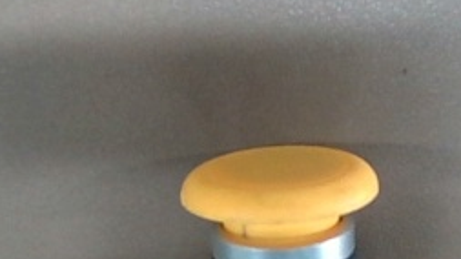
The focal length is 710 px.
- If you measured the yellow cap located at (x=283, y=192) with a tape, what would you get along its longest side, in inches?
= 1.5
- Camera-to-yellow cap located at (x=283, y=192) range, in inches?
= 5.3
